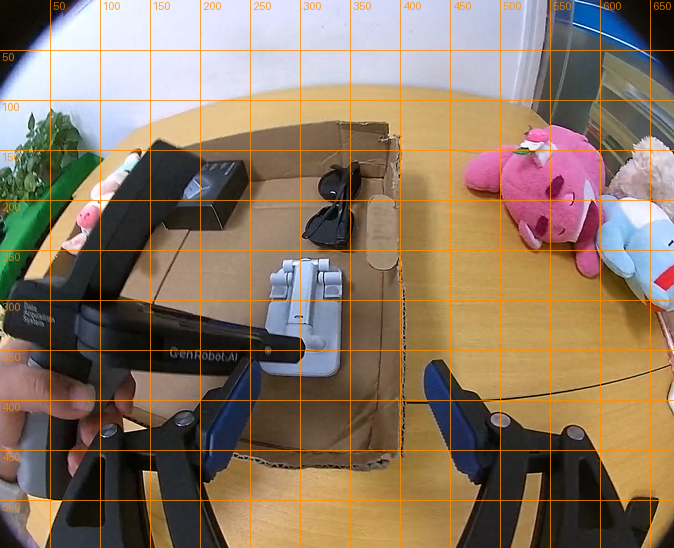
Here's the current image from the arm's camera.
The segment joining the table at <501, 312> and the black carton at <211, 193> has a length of 351mm.
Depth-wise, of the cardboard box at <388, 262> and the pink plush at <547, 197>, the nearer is the cardboard box.
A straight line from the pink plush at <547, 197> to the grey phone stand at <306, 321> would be 276mm long.
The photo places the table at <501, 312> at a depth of 243mm.
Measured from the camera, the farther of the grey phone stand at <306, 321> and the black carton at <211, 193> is the black carton.
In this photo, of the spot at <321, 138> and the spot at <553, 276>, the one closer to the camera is the spot at <553, 276>.
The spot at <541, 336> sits 221mm from the camera.
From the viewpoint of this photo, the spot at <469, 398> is 83mm away.
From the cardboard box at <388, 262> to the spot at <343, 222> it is 109mm.
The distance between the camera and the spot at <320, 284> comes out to 250mm.
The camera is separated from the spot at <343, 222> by 292mm.
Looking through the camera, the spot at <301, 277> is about 248mm away.
